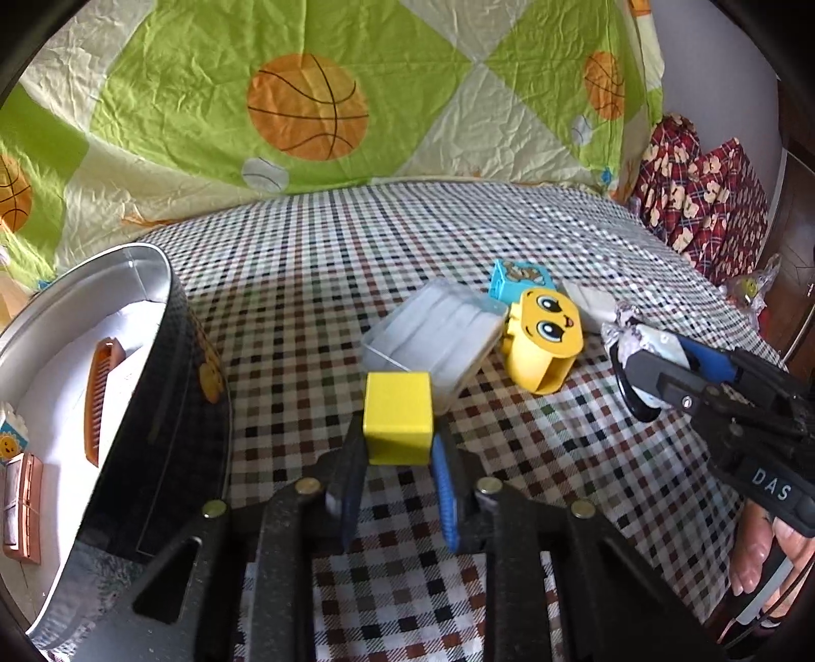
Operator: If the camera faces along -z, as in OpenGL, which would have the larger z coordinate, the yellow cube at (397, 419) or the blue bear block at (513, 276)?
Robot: The yellow cube.
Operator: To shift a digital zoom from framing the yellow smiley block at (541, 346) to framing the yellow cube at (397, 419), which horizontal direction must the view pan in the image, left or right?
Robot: Left.
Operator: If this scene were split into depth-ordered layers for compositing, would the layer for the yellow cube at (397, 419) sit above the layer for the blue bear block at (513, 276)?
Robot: Yes.
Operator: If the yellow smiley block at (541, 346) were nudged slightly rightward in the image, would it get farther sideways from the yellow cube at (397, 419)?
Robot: Yes.
